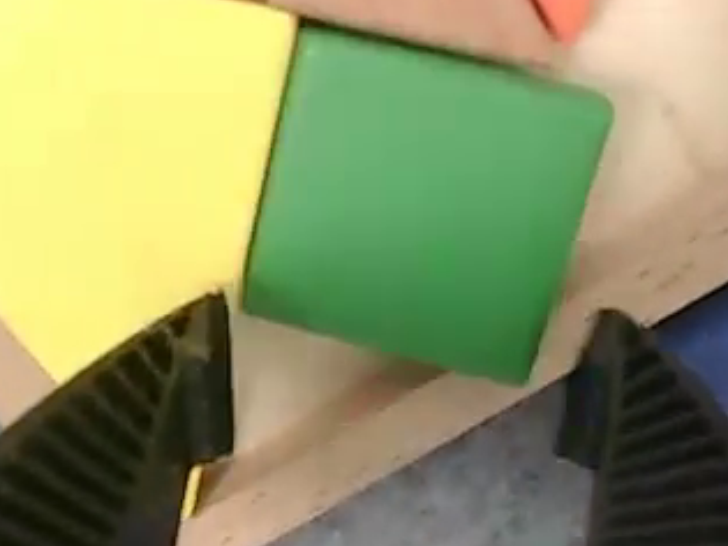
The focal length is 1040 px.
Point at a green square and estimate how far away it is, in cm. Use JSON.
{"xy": [421, 204], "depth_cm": 12.3}
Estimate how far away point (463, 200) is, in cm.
12.3
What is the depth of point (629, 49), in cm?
12.7
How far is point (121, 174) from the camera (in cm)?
12.2
